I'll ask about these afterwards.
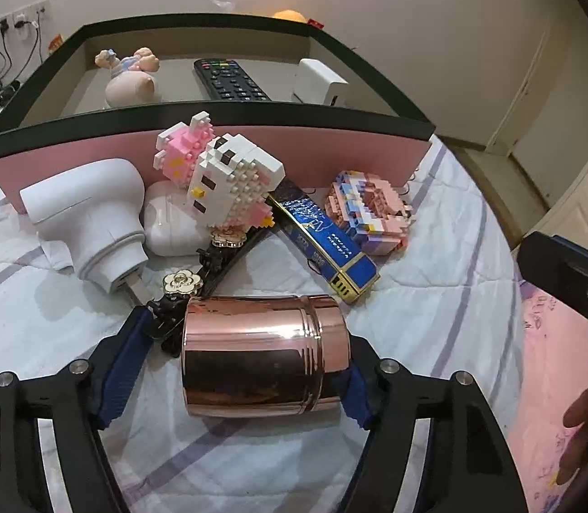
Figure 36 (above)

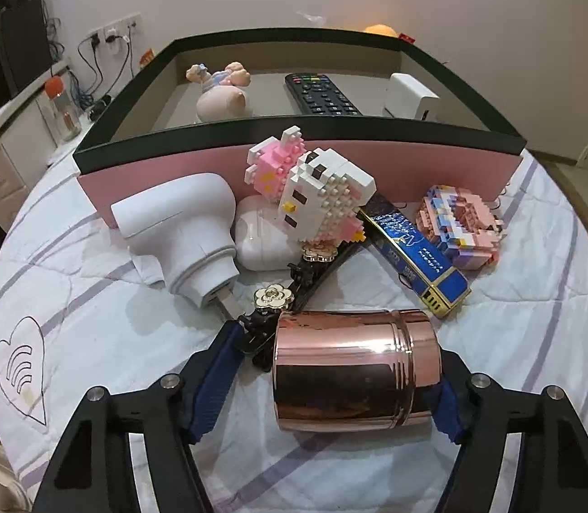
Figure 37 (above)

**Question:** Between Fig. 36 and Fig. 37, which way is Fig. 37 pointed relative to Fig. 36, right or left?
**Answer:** left

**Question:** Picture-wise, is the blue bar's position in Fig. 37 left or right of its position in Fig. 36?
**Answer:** right

